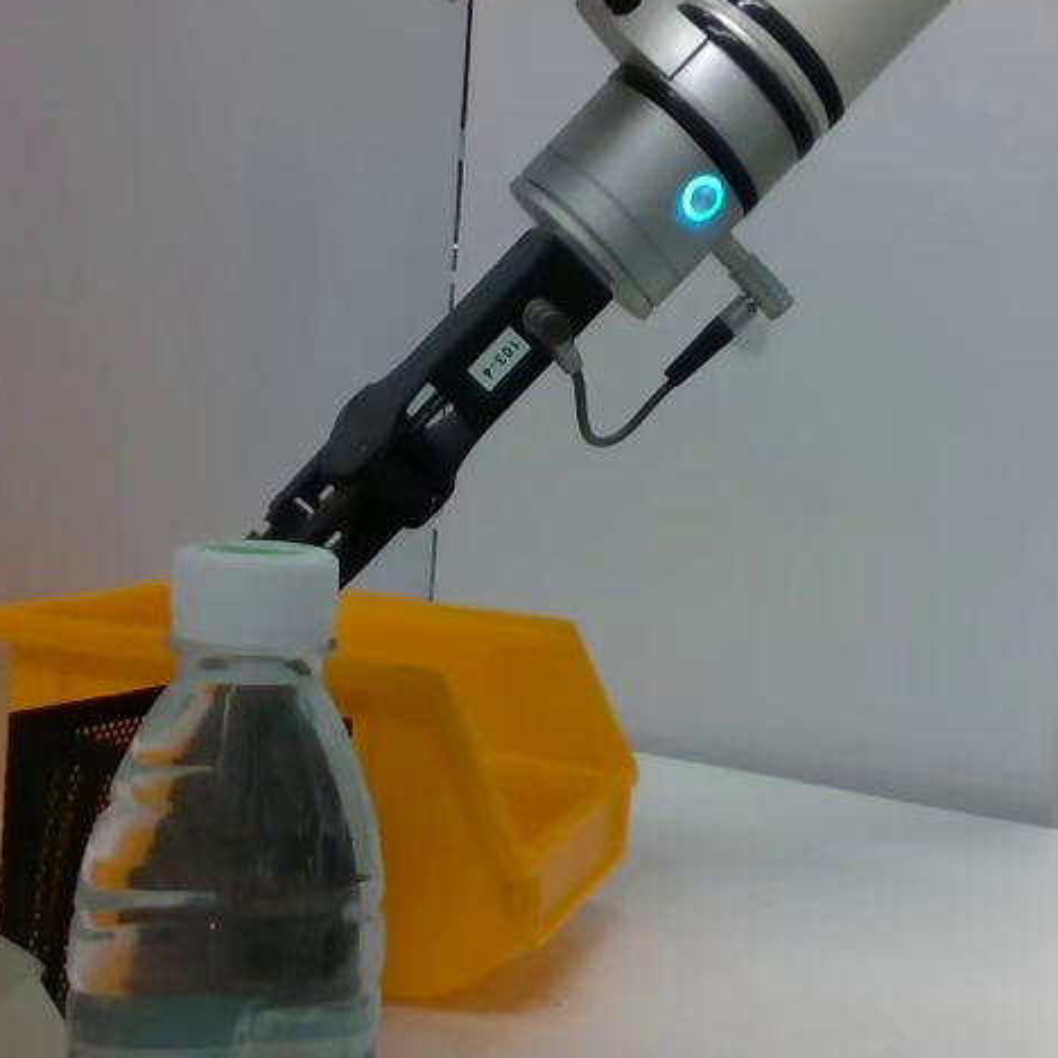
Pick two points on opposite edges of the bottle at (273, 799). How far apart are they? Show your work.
Real size ≈ 5.0 cm
Edges: (109, 799), (371, 799)
Apparent size = 371 − 109 = 262 px
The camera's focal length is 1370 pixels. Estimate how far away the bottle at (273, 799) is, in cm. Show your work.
Distance from the camera = focal length × real size / apparent size = 1370 × 5.0 / 262 = 26.1 cm
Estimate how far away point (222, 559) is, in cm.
25.9
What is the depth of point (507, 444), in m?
0.928
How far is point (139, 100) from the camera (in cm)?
64.3
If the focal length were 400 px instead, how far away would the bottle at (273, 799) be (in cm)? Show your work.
Distance from the camera = focal length × real size / apparent size = 400 × 5.0 / 262 = 7.6 cm
